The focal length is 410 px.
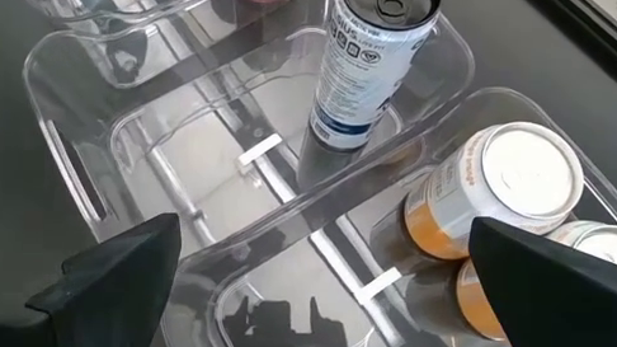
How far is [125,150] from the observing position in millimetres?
340

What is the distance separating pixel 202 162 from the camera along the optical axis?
34.3cm

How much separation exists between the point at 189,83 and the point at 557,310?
0.34 metres

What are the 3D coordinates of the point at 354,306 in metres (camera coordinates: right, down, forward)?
(0.035, 0.100, 0.316)

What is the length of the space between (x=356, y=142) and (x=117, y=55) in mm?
206

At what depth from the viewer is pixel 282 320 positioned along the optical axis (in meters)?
0.31

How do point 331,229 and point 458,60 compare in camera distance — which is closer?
point 458,60

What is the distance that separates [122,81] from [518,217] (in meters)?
0.32

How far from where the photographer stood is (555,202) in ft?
0.73

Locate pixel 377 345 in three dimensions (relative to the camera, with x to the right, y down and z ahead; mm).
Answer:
(50, 126, 309)

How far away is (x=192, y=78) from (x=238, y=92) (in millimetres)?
44

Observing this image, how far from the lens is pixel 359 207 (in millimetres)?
341

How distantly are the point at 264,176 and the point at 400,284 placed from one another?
0.14 meters

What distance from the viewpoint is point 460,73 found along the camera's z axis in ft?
0.91

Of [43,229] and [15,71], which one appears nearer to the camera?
[43,229]

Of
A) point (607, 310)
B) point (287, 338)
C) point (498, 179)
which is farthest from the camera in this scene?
point (287, 338)

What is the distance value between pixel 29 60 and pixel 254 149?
17.4cm

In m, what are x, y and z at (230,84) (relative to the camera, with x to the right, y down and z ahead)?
(-0.071, -0.081, 0.369)

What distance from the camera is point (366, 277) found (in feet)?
1.06

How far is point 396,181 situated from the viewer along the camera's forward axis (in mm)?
351

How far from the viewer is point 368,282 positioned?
0.32 meters

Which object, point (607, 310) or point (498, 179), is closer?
point (607, 310)

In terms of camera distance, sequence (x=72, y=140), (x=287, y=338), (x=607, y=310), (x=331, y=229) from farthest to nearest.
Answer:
(x=331, y=229)
(x=287, y=338)
(x=72, y=140)
(x=607, y=310)
